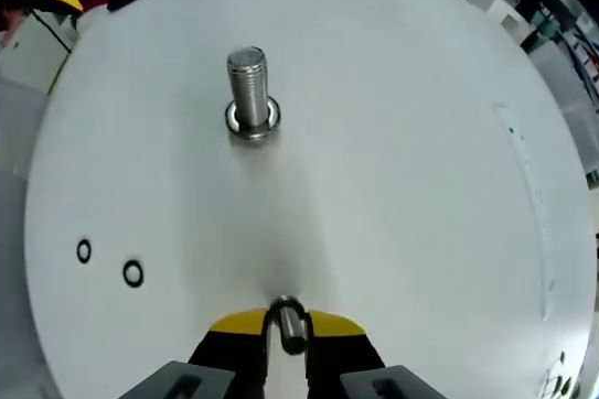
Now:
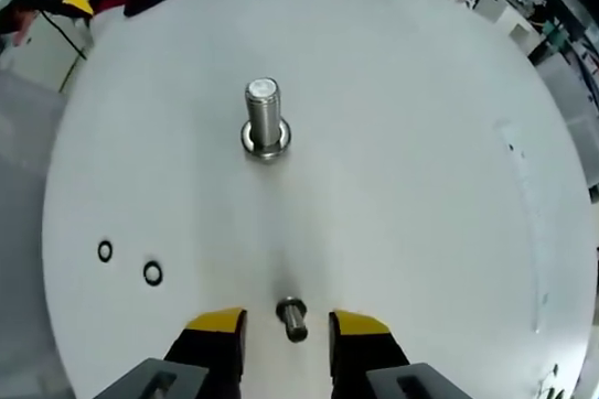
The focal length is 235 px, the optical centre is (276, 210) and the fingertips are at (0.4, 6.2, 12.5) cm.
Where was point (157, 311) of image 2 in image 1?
[139, 314]
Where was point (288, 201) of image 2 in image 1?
[279, 187]
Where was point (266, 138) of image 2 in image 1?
[253, 116]
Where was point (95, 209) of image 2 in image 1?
[76, 207]
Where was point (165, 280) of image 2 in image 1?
[146, 281]
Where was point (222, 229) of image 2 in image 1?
[206, 222]
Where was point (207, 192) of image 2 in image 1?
[190, 181]
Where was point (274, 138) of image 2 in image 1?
[262, 116]
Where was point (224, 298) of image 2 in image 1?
[213, 299]
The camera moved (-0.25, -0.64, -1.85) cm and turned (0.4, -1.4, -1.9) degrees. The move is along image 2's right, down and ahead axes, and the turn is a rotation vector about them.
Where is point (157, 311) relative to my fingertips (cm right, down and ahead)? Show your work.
In image 1: (139, 314)
Lens distortion: too large to triangulate
Estimated depth ≈ 14.9 cm
Right of the camera ≈ -9.0 cm
Down from the camera ≈ 7.6 cm
Offset = (right, down, depth) − fingertips = (-9.0, 7.6, 14.9) − (0.4, 6.2, 12.5) = (-9.4, 1.4, 2.4) cm
Is that point where the fingertips would close? no
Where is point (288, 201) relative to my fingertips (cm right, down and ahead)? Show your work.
In image 1: (279, 187)
Lens distortion: small
With the camera's turn undone = (279, 187) rotated by (-0.4, 1.4, 1.9) degrees = (285, 189)
Disparity in y = 189 − 201 = -12 px
Pixels from centre = 189 − 210 = -21 px
Depth = (focal length × move down − pixels from centre × move ahead) ÷ disparity = (235 × (-0.64) − (-21) × (-1.85)) ÷ (-12) = (-150.4 − 38.85) ÷ (-12) = -189.25 ÷ (-12) = 15.8 cm
Right of the camera = (x − centre x) × depth ÷ focal length = (288 − 276) × 15.8 ÷ 235 = 0.8 cm
Down from the camera = (y − centre y) × depth ÷ focal length = (201 − 210) × 15.8 ÷ 235 = -0.6 cm
Offset = (right, down, depth) − fingertips = (0.8, -0.6, 15.8) − (0.4, 6.2, 12.5) = (0.4, -6.8, 3.3) cm
Is that point where the fingertips would close? no
